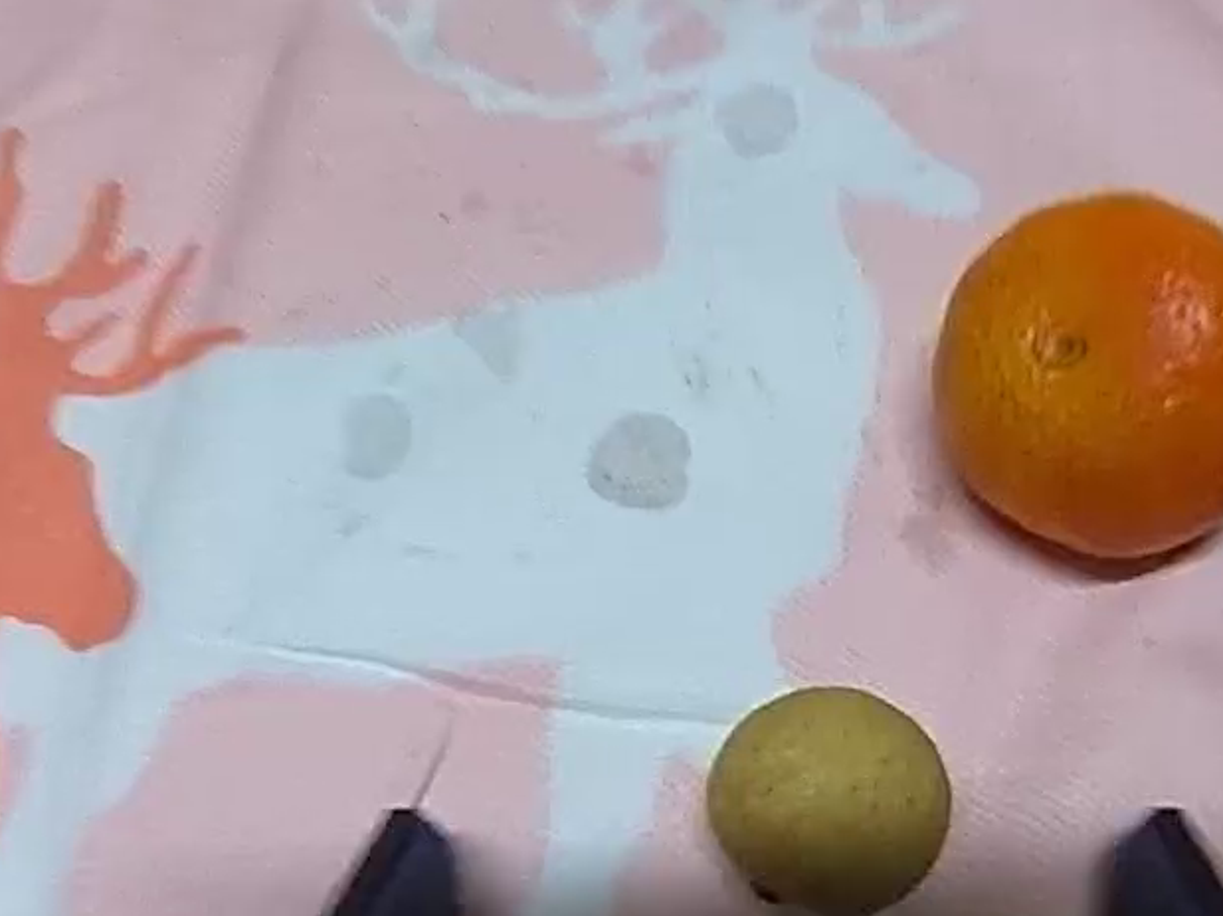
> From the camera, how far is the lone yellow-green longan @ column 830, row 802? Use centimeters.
11
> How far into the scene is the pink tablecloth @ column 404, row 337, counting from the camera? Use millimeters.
163
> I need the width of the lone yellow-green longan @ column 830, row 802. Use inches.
1
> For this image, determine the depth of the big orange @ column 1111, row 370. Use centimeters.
13
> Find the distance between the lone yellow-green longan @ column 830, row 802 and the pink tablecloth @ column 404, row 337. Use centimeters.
9
